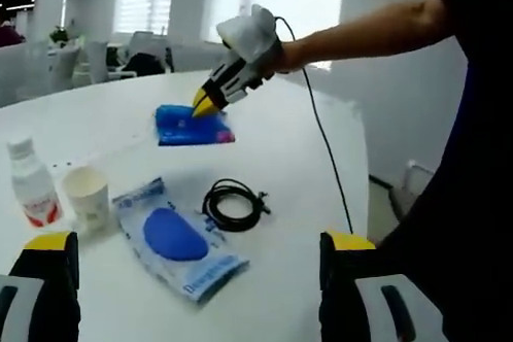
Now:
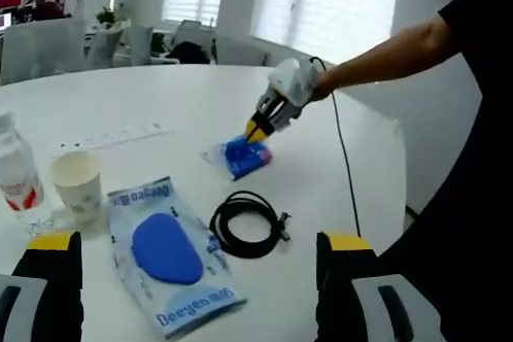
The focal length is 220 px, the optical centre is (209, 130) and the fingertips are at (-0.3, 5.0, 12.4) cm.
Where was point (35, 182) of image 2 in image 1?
[56, 198]
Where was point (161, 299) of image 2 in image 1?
[182, 274]
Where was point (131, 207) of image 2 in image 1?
[135, 207]
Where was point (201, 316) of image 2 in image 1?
[218, 279]
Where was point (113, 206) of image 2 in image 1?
[120, 209]
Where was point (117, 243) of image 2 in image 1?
[132, 238]
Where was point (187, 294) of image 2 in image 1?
[202, 265]
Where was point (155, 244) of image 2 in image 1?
[163, 233]
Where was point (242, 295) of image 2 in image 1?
[244, 258]
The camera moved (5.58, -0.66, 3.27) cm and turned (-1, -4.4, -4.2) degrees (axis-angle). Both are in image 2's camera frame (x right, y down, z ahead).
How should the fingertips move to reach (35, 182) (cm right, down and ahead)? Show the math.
Match in image 1: (56, 198)
Lens distortion: too large to triangulate
Depth ≈ 18.4 cm
Right of the camera ≈ -19.5 cm
Down from the camera ≈ 5.9 cm
From the fingertips = (right, down, depth) - fingertips = (-19.5, 5.9, 18.4) - (-0.3, 5.0, 12.4) = (-19.2, 0.9, 6.0) cm
Between the fingers? no
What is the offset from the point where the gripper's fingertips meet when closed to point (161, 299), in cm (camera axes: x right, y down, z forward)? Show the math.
Match in image 1: (182, 274)
Lens distortion: too large to triangulate
Depth ≈ 18.1 cm
Right of the camera ≈ -5.2 cm
Down from the camera ≈ 18.2 cm
From the fingertips = (right, down, depth) - fingertips = (-5.2, 18.2, 18.1) - (-0.3, 5.0, 12.4) = (-4.9, 13.2, 5.7) cm
Between the fingers? no
